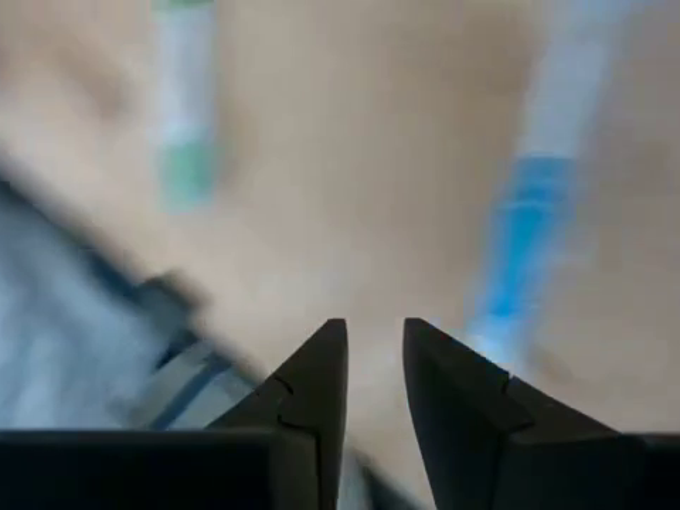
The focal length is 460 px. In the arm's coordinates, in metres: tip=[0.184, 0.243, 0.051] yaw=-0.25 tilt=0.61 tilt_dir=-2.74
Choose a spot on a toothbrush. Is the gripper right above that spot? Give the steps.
Toothbrush: at (574, 65)
Spot straight below the gripper: (438, 233)
Error right in the image ≈ 0.021 m
Error up in the image ≈ 0.053 m
Image right, in the arm's axes = (cos(yaw), sin(yaw)) = (cos(-0.25), sin(-0.25)) = (0.969, -0.247)
Image up, in the arm's axes = (-sin(yaw), cos(yaw)) = (0.247, 0.969)
Move = error right × image right + error up × image up = 0.021 × (0.969, -0.247) + 0.053 × (0.247, 0.969) = (0.033, 0.046) m
New position = tip + move = (0.184, 0.243) + (0.033, 0.046) = (0.217, 0.289) m
Distance to move = √(0.033² + 0.046²) = 0.057 m
Lined up (within 0.02 m)? 0.057 ≥ 0.02, so no
